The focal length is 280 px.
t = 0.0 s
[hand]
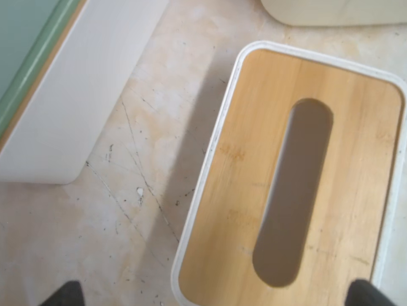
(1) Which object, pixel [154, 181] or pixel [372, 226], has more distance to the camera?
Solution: Pixel [154, 181]
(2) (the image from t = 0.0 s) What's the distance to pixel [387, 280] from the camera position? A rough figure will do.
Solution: 0.23 m
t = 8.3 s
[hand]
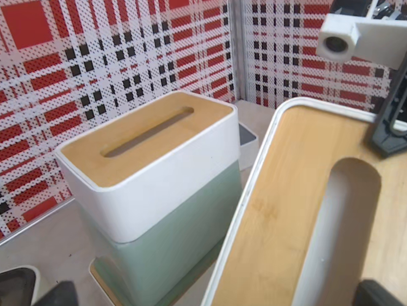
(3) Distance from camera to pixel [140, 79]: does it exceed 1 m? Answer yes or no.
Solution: No
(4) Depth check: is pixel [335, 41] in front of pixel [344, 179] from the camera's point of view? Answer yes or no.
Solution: No
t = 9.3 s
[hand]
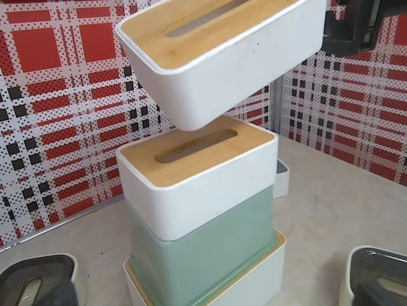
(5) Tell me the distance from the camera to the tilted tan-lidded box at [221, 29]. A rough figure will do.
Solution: 0.23 m
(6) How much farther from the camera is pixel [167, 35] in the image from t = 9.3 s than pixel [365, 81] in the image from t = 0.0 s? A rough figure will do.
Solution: 0.07 m
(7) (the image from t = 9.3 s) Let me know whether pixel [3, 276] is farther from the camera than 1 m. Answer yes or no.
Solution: No
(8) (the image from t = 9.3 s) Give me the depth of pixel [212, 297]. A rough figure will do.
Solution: 0.36 m
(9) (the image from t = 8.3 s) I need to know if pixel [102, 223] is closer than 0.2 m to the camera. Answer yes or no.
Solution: No
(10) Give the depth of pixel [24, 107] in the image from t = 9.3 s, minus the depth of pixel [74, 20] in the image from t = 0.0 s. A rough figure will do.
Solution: 0.38 m
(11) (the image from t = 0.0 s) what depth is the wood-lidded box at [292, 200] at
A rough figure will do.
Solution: 0.19 m
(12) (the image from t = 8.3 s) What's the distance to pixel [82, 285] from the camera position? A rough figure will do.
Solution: 0.47 m
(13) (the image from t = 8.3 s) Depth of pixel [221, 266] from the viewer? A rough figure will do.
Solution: 0.18 m
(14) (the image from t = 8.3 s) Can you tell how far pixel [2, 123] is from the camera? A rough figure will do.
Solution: 0.55 m
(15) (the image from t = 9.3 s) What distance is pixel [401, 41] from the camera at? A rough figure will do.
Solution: 0.64 m
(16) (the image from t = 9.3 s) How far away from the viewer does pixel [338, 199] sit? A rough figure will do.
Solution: 0.65 m
